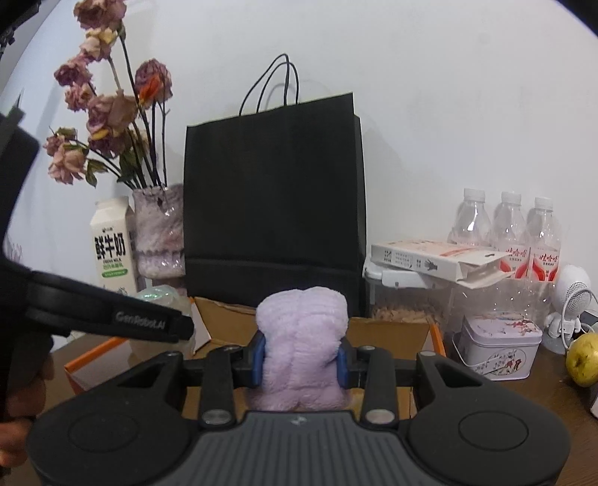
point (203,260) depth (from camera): 0.378 metres
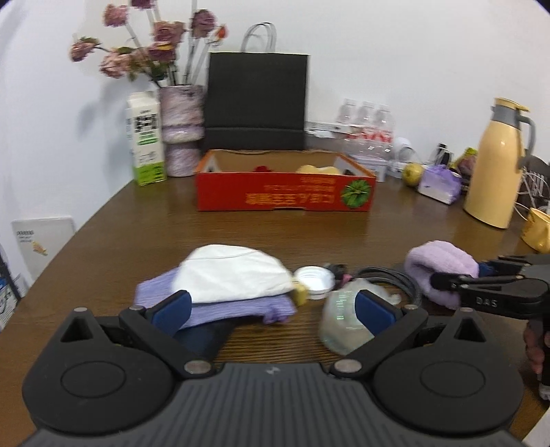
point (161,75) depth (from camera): 0.506 metres
